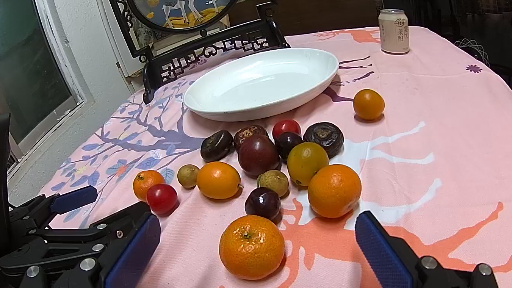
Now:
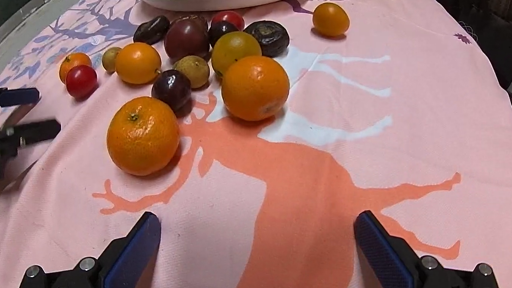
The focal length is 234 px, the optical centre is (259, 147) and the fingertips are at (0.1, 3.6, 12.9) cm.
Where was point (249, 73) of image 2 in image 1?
[332, 183]
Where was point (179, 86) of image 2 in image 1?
[272, 201]
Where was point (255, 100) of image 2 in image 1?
[340, 203]
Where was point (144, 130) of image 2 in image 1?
[260, 245]
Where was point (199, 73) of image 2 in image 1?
[282, 185]
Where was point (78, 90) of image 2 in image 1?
[161, 207]
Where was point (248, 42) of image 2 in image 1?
[316, 151]
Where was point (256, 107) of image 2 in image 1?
[341, 208]
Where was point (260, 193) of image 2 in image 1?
[357, 272]
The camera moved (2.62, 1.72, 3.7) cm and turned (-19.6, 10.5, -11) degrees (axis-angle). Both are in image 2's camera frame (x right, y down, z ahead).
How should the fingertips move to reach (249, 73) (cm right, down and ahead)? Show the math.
Match in image 1: (332, 183)
Lens distortion: too large to triangulate
Depth ~ 12.5 cm
Right of the camera ~ -0.5 cm
Down from the camera ~ -4.1 cm
From the fingertips = (right, down, depth) - fingertips = (-0.5, -4.1, 12.5) - (0.1, 3.6, 12.9) = (-0.6, -7.7, -0.4) cm
Would the fingertips close on that exact spot? no
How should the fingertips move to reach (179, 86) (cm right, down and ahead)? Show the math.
Match in image 1: (272, 201)
Lens distortion: too large to triangulate
Depth ~ 13.9 cm
Right of the camera ~ -5.1 cm
Down from the camera ~ -3.9 cm
From the fingertips = (right, down, depth) - fingertips = (-5.1, -3.9, 13.9) - (0.1, 3.6, 12.9) = (-5.2, -7.5, 1.0) cm
Would the fingertips close on that exact spot? no
